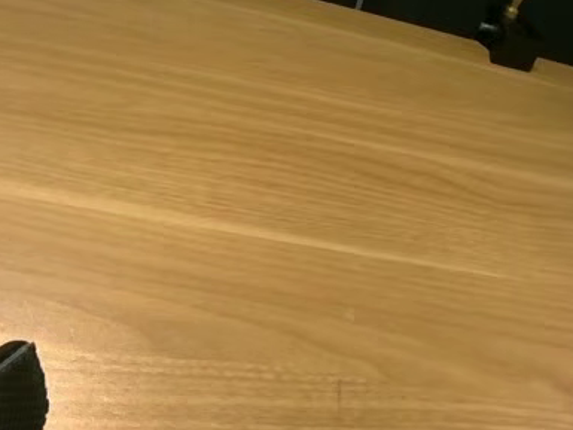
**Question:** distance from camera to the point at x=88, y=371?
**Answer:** I'd say 23.8 centimeters.

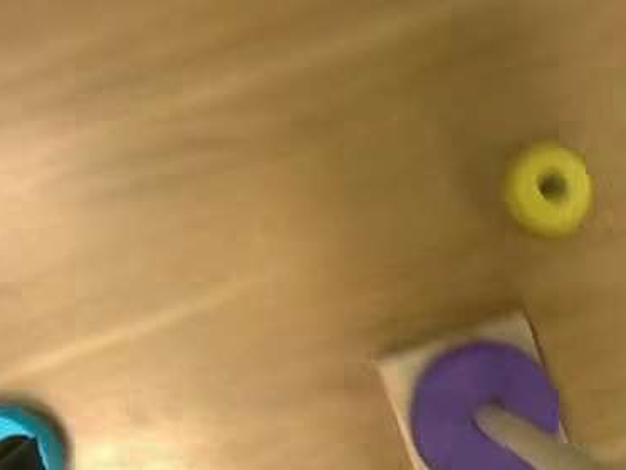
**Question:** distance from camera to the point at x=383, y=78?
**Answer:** I'd say 37.5 centimeters.

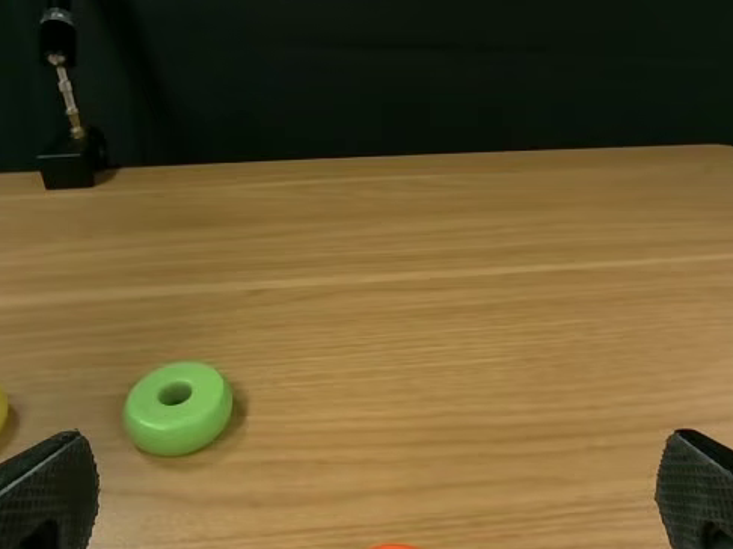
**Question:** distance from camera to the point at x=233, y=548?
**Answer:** I'd say 25.1 centimeters.

